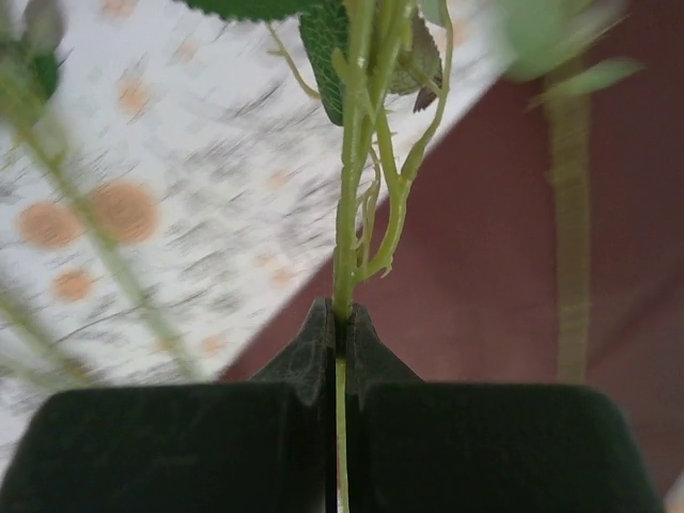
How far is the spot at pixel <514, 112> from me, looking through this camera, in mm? 301mm
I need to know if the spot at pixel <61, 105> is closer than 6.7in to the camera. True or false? False
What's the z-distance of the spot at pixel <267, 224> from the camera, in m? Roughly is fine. 0.28m
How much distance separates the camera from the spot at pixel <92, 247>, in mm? 252mm
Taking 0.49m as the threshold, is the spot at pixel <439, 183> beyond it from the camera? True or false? False
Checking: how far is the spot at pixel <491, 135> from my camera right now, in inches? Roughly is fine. 12in
